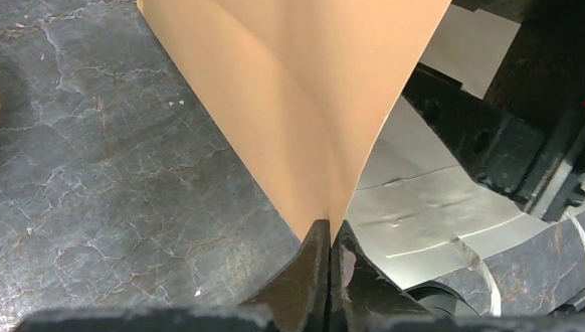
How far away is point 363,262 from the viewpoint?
0.10 m

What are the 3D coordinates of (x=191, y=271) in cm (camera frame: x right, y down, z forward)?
(-6.8, 7.2, 30.2)

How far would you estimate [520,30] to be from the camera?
0.15 metres

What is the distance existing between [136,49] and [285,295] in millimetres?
270

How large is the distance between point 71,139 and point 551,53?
269 millimetres

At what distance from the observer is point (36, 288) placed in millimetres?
266

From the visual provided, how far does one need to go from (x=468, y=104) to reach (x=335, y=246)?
0.203ft

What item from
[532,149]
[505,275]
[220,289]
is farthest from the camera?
[505,275]

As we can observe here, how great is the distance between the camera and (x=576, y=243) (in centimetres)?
48.1

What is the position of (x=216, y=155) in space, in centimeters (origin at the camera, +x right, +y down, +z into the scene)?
(-5.4, -0.7, 32.1)

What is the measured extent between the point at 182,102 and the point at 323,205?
0.20 m

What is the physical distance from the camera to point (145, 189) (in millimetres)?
298

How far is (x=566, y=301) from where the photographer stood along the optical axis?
1.512ft

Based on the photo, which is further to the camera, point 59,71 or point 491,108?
point 59,71

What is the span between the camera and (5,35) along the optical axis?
0.917 ft

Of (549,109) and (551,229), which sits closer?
(549,109)

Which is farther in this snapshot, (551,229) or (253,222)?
(551,229)

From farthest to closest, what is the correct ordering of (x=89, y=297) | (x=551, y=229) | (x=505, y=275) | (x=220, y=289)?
(x=551, y=229)
(x=505, y=275)
(x=220, y=289)
(x=89, y=297)

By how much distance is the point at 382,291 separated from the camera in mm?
83

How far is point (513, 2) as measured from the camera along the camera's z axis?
13.9 cm

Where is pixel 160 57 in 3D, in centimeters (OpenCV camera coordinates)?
(-9.1, -7.5, 31.6)

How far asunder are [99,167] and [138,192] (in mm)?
28

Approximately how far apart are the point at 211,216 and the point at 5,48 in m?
0.16
